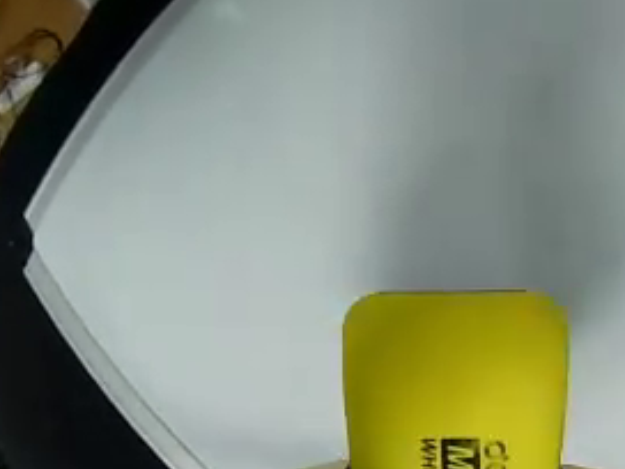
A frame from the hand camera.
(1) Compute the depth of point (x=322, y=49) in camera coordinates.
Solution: 20.1 centimeters.
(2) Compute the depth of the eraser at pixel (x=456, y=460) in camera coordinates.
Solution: 8.1 centimeters.
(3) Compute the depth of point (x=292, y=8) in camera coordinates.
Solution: 20.7 centimeters.
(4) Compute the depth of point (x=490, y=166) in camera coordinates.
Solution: 17.7 centimeters.
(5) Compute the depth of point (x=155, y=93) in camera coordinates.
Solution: 22.7 centimeters.
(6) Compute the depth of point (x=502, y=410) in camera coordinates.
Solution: 8.0 centimeters.
